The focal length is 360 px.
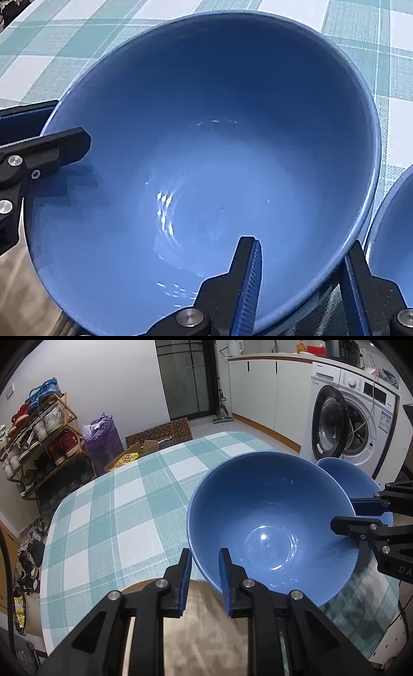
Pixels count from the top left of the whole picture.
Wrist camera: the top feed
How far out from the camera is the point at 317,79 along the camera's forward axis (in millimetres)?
166

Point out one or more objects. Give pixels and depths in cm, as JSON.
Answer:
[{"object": "large blue bowl", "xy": [201, 167], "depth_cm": 22.3}]

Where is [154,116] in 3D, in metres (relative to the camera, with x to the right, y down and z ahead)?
(-0.033, -0.031, 0.221)

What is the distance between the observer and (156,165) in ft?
0.738

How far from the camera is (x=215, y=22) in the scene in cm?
19.0

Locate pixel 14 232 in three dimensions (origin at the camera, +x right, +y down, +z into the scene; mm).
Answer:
(-78, 25, 127)

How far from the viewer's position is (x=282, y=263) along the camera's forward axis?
0.561 feet

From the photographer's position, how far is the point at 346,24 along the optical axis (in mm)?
340

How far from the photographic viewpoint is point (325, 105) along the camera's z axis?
16.6 centimetres

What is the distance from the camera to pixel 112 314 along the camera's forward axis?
0.483ft

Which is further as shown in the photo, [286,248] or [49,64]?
[49,64]

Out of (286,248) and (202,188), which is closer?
(286,248)

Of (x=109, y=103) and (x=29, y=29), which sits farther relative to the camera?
(x=29, y=29)

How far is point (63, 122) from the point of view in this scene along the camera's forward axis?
0.626ft

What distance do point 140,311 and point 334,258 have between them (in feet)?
0.324

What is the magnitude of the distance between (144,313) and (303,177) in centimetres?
10.8

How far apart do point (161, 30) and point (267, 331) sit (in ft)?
0.541

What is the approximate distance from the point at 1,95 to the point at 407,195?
429mm
